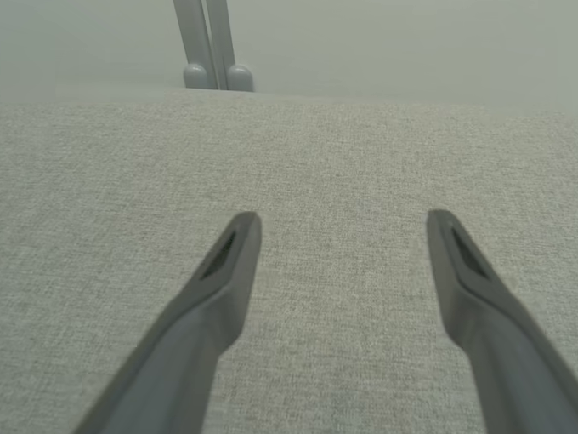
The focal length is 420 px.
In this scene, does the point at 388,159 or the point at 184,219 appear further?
the point at 388,159

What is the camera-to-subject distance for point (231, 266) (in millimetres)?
89

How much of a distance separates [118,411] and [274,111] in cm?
29.1

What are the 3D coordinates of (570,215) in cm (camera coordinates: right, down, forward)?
(16.4, 0.0, 23.0)

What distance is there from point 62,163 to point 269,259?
159mm

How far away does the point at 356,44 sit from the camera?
1.960ft

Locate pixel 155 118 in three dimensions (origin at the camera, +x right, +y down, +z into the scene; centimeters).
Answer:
(-10.0, -7.4, 32.2)

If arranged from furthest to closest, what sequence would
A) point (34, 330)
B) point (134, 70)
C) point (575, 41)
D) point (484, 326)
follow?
1. point (134, 70)
2. point (575, 41)
3. point (34, 330)
4. point (484, 326)

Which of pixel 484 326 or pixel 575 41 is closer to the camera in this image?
pixel 484 326

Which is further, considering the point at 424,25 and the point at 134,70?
the point at 134,70

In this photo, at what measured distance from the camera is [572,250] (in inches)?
8.33

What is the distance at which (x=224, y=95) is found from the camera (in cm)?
35.8

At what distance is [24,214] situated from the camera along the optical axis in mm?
245

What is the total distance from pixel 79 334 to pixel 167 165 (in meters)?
0.117

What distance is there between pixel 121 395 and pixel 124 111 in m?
0.306

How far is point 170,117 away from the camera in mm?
325

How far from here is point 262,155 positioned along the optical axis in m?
0.281

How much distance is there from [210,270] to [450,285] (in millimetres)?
51

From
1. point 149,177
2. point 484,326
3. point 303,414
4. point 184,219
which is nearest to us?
point 484,326

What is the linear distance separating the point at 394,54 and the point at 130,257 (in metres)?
0.517

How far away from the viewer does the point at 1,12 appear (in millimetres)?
646

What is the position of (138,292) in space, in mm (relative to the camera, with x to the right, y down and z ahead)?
(-69, 35, 206)

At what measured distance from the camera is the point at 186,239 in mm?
226
